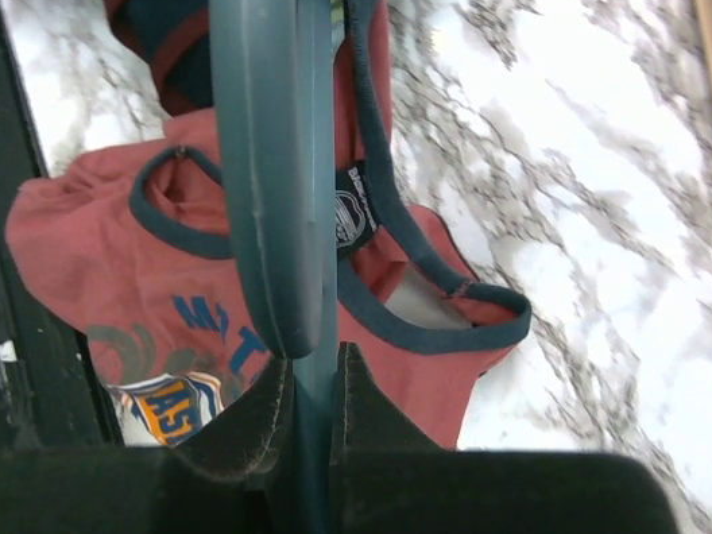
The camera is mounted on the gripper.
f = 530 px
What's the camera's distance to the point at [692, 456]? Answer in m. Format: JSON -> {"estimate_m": 0.374}
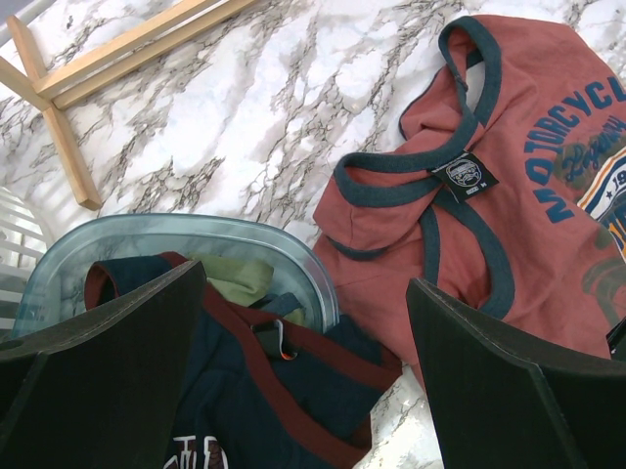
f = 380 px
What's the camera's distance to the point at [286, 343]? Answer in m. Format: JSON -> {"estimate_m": 0.279}
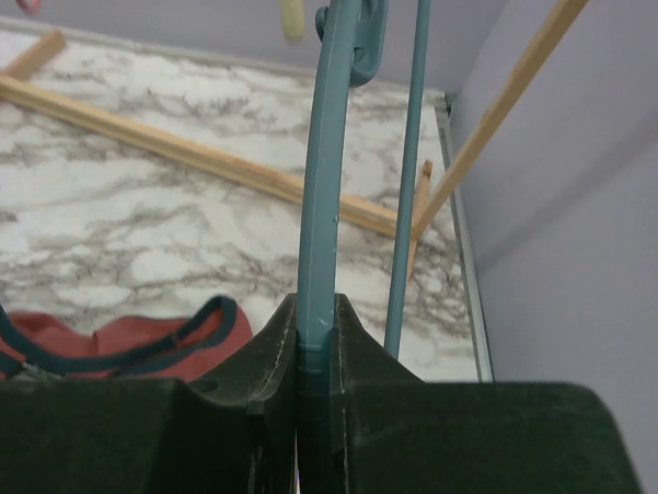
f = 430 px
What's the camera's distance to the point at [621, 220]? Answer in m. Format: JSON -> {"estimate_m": 0.405}
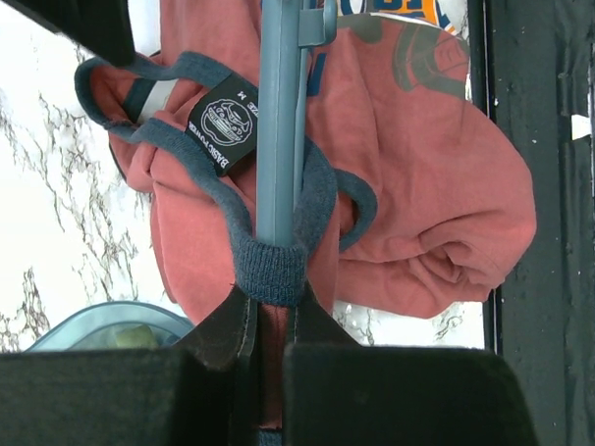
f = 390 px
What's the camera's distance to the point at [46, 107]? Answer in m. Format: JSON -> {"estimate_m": 0.339}
